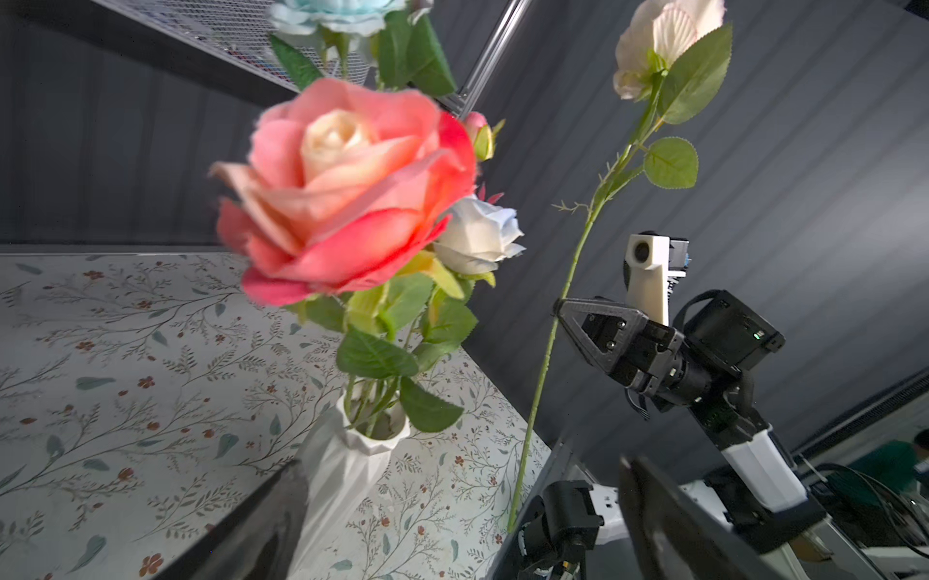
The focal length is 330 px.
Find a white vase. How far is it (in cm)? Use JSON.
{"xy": [346, 460], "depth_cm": 27.6}
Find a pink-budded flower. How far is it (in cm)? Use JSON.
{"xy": [353, 176], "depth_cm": 8.2}
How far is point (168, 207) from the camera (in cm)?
56.5
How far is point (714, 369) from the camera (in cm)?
34.4
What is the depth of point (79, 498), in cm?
31.8
